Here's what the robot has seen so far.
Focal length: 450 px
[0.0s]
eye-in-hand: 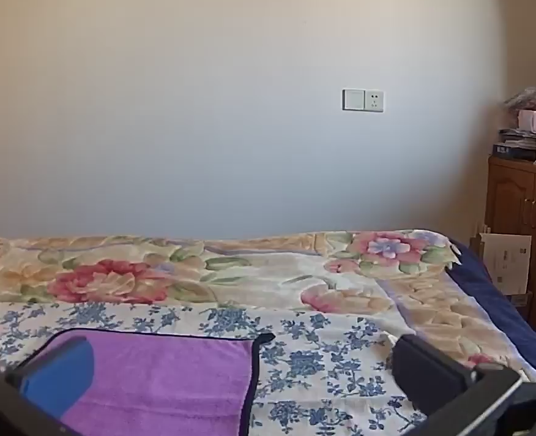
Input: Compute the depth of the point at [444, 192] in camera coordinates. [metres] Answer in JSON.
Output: {"result_m": 1.84}
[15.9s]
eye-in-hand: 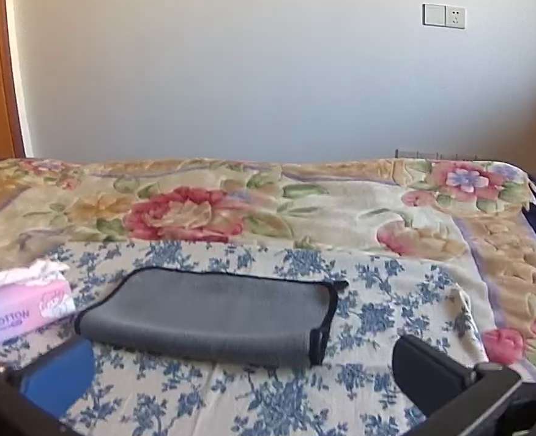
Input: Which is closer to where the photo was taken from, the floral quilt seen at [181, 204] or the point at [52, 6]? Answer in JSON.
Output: {"result": "floral quilt seen at [181, 204]"}
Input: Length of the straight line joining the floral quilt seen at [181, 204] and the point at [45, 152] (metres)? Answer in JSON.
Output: {"result_m": 1.47}
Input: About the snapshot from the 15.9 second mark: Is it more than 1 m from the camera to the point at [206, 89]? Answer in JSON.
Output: {"result": true}
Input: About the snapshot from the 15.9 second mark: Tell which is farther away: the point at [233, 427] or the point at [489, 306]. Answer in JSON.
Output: {"result": "point at [489, 306]"}
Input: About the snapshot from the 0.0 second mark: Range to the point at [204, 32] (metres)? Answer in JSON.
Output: {"result_m": 1.72}
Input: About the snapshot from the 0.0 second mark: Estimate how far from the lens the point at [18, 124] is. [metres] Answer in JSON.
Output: {"result_m": 1.78}
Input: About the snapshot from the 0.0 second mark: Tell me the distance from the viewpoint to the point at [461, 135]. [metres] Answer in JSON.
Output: {"result_m": 1.79}
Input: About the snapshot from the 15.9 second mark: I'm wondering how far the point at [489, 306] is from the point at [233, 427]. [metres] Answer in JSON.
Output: {"result_m": 0.40}
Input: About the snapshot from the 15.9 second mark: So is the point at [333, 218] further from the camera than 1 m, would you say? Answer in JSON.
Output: {"result": false}
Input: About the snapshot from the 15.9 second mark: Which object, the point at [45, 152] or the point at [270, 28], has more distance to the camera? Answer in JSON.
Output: {"result": "point at [45, 152]"}
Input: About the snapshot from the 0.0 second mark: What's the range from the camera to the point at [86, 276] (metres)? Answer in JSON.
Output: {"result_m": 0.89}
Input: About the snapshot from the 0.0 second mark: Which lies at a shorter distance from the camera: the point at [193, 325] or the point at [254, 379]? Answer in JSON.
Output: {"result": "point at [254, 379]"}
